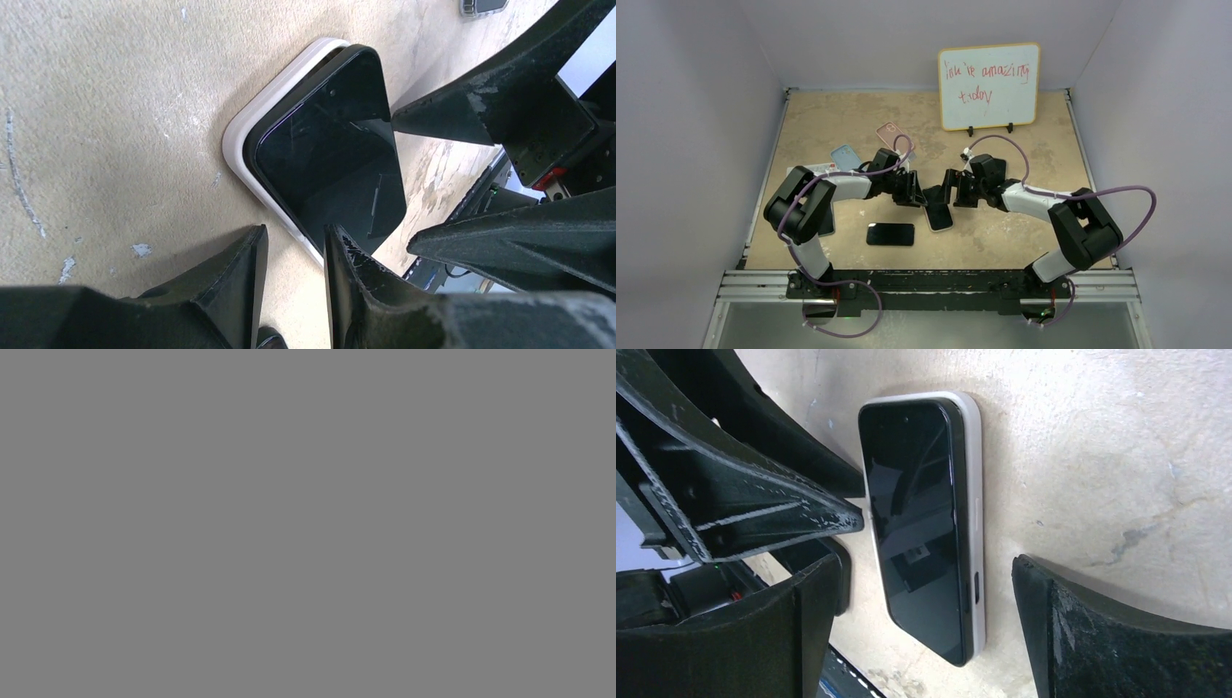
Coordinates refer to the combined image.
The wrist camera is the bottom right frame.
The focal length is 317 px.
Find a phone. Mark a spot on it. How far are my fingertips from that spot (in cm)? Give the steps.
Where the fingertips would meet: at (926, 560), depth ≈ 15.0 cm
Phone: at (921, 516), depth ≈ 16.0 cm
Ahead = object depth - fingertip depth = 16.0 - 15.0 = 1.0 cm
Right of the fingertips ≈ -0.3 cm
Down from the fingertips ≈ -2.1 cm
Distance = √(ahead² + right² + down²) = √(1.0² + (-0.3)² + (-2.1)²) = 2.3 cm
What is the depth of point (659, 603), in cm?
36.8
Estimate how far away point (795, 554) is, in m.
0.29
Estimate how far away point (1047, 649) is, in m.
0.11
